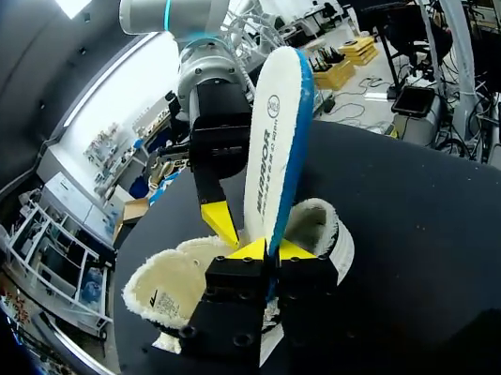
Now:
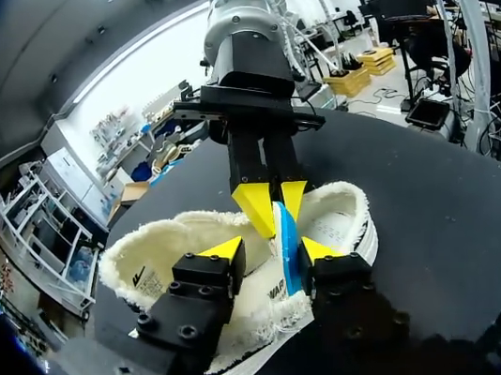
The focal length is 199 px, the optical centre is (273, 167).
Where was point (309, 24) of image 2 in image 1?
[288, 21]
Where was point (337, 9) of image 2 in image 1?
[314, 3]
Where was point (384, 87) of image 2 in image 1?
[368, 77]
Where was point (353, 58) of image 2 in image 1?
[334, 51]
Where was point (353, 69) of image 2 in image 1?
[336, 62]
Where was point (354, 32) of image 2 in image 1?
[333, 23]
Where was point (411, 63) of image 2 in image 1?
[392, 50]
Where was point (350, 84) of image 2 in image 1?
[334, 78]
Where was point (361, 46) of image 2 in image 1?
[342, 37]
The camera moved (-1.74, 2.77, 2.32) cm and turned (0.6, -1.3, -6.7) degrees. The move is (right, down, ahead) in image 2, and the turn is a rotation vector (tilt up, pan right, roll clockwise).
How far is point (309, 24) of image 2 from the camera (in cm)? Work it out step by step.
Match in image 1: (288, 21)
Lens distortion: too large to triangulate
Estimated depth ≈ 441.4 cm
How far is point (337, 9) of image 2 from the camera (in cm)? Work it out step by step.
Match in image 1: (314, 3)
Lens distortion: too large to triangulate
Estimated depth ≈ 448.3 cm
